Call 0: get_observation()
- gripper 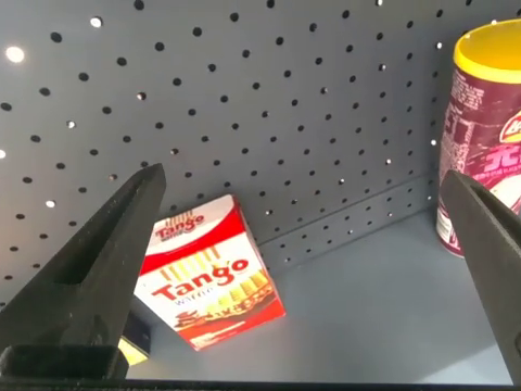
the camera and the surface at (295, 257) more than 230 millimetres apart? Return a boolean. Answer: True
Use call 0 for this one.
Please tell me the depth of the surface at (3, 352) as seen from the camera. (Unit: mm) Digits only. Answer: 65
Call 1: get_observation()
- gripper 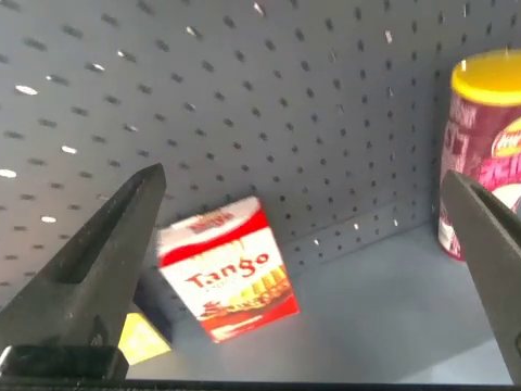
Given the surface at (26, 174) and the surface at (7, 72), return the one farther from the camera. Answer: surface at (26, 174)
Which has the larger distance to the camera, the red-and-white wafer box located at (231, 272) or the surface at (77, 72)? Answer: red-and-white wafer box located at (231, 272)
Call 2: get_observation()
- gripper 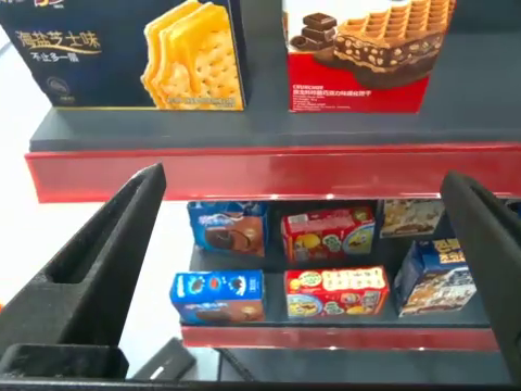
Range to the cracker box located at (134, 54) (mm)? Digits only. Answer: 254
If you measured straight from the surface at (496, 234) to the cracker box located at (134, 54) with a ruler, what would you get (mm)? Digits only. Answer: 248
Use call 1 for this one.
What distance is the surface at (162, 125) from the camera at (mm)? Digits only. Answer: 293
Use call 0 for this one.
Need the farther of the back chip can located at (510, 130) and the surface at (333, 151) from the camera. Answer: surface at (333, 151)
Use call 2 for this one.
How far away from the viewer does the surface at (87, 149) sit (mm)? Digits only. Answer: 272
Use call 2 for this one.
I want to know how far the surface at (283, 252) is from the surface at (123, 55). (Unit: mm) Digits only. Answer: 475
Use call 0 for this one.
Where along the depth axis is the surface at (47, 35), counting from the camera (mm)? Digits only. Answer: 208
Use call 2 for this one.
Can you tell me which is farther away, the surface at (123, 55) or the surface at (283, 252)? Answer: surface at (283, 252)
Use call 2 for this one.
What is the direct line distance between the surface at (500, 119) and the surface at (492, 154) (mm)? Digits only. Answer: 30
